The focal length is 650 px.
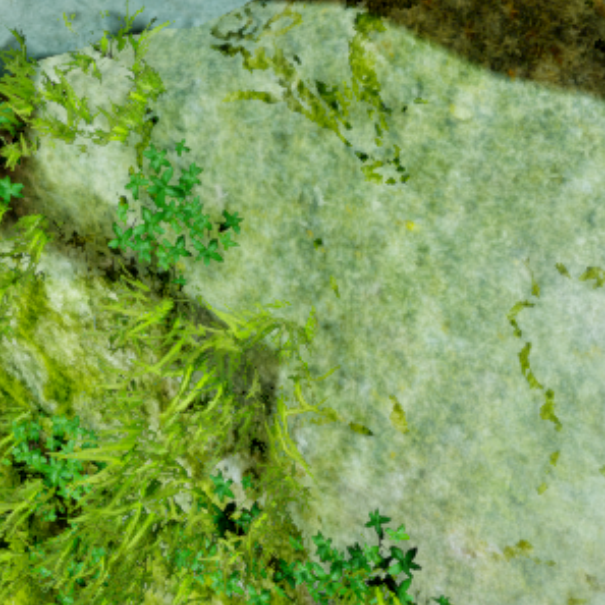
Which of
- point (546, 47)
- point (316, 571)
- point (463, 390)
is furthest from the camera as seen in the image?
point (316, 571)

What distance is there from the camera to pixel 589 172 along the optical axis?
2680 millimetres

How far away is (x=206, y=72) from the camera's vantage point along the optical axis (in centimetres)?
277

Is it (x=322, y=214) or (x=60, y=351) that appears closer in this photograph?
(x=322, y=214)

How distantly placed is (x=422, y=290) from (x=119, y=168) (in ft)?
4.82

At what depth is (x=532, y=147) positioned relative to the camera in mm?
2690

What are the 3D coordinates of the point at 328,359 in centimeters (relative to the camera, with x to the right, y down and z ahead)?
(10, 22, 298)

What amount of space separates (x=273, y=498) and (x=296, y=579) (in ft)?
1.45

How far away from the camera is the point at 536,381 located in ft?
9.28

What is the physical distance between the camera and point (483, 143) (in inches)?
106

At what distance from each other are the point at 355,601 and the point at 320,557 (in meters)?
0.21

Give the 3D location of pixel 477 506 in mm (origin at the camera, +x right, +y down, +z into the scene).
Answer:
(689, 786, 2964)

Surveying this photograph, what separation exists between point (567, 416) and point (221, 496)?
1549 mm

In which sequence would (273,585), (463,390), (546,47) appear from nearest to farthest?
1. (546,47)
2. (463,390)
3. (273,585)

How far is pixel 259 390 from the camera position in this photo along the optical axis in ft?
9.19

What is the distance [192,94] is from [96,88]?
471 millimetres

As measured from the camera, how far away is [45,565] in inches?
140

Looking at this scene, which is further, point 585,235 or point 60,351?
point 60,351

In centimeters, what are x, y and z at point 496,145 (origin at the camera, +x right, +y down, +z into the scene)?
(78, -66, 270)

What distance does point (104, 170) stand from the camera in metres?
2.94

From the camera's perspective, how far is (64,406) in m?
3.57

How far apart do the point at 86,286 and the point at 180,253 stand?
0.58 m

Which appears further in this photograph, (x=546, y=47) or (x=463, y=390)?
(x=463, y=390)
